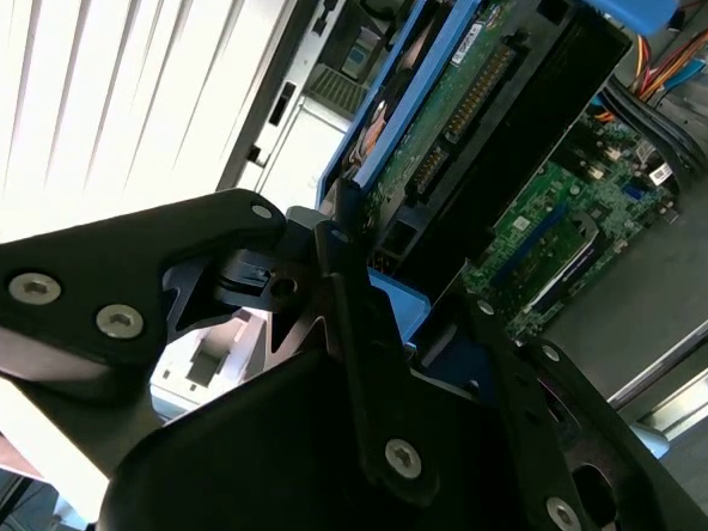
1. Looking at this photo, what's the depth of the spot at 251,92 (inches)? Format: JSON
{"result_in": 10.5}
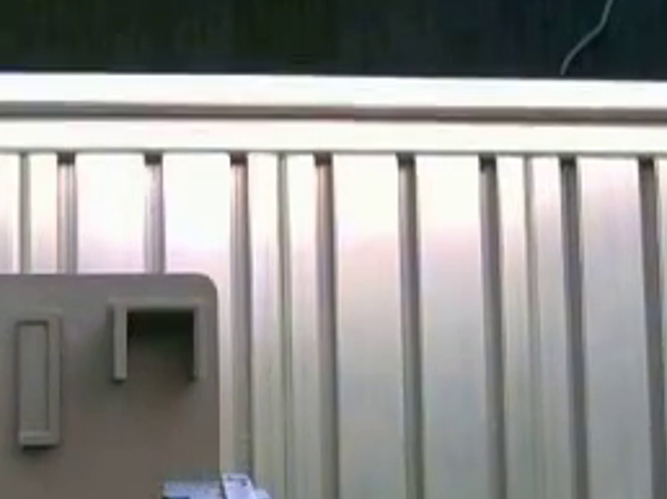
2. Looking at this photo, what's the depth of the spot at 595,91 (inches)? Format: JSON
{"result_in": 20.4}
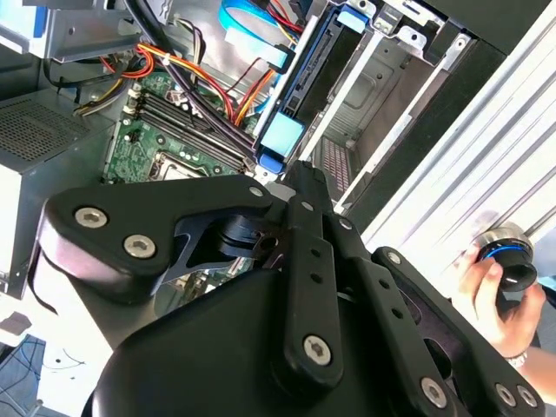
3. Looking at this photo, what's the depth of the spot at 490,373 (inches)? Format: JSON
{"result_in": 3.4}
